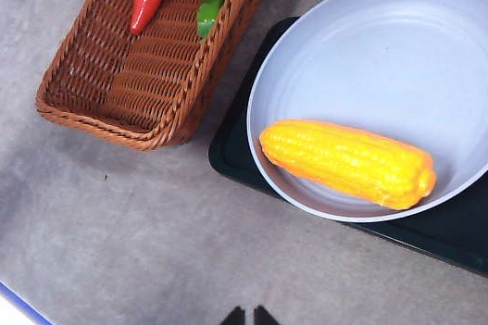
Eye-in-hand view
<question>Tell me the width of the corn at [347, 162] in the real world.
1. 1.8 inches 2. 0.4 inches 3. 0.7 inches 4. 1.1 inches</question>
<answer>1</answer>
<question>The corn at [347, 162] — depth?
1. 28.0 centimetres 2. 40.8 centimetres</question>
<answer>1</answer>
